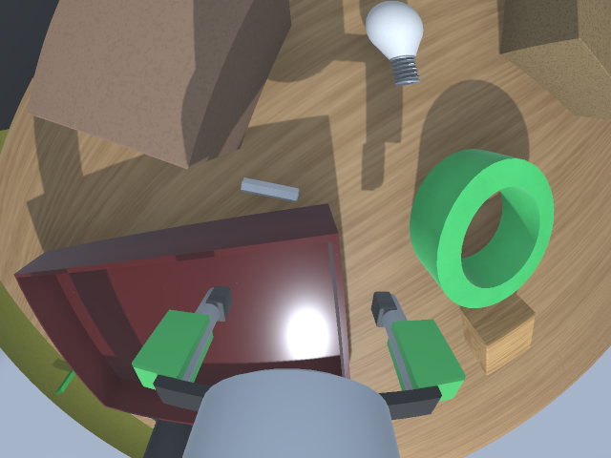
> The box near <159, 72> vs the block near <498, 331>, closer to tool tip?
The box.
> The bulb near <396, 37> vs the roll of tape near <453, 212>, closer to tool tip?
The roll of tape.
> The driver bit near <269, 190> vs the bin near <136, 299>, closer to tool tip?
The driver bit.
